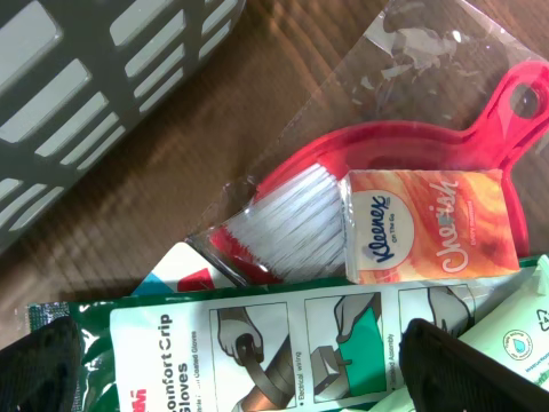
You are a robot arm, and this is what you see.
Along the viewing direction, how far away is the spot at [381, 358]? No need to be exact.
197 mm.

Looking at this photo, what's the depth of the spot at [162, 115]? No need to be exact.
213 mm.

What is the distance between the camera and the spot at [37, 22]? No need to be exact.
66 mm.

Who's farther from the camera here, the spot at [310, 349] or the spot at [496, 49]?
The spot at [496, 49].

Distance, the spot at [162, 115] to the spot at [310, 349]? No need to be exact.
153 mm.

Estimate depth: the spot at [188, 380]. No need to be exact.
182 mm.

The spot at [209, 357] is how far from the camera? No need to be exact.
184 mm.

